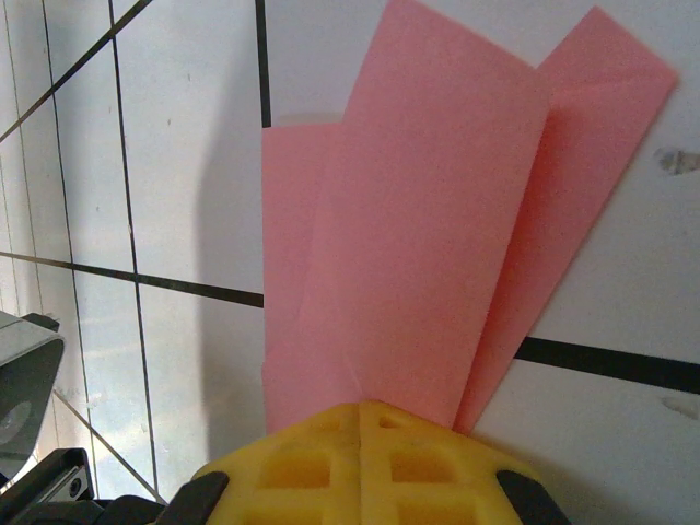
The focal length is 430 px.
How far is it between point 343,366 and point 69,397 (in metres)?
0.28

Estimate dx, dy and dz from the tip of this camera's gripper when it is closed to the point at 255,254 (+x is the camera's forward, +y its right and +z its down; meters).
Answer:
(0.026, -0.028, -0.038)

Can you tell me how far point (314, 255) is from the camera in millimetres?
101

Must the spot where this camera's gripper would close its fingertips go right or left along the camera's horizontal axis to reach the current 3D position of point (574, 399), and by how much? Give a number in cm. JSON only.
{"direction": "right", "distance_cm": 3.2}

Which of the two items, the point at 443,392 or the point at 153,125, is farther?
the point at 153,125

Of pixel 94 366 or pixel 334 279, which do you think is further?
pixel 94 366

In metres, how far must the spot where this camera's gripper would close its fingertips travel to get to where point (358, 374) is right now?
0.01

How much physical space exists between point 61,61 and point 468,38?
0.24 meters

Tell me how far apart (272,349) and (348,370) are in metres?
0.03

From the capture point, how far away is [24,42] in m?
0.27

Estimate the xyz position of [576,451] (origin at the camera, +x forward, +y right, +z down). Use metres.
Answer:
(0.065, 0.035, 0.028)

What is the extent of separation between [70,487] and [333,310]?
125mm

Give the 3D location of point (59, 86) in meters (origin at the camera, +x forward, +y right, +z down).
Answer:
(0.232, -0.158, -0.098)

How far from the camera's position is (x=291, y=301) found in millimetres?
109

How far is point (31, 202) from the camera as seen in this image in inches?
12.22

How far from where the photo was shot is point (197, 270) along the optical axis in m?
0.14

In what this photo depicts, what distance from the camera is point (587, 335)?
62 millimetres

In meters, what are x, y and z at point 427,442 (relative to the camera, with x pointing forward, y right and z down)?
(0.072, 0.013, 0.029)

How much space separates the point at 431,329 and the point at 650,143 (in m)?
0.04

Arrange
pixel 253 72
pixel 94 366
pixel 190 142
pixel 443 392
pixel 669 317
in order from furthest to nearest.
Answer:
pixel 94 366 > pixel 190 142 > pixel 253 72 > pixel 443 392 > pixel 669 317

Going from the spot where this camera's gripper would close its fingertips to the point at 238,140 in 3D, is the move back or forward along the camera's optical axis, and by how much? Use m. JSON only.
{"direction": "forward", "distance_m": 0.025}

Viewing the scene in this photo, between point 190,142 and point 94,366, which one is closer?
point 190,142

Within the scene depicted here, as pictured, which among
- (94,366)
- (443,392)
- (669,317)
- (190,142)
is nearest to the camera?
(669,317)

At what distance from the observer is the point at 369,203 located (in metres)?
0.09

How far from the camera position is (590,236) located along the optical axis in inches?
2.40

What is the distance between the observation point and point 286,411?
4.53 inches
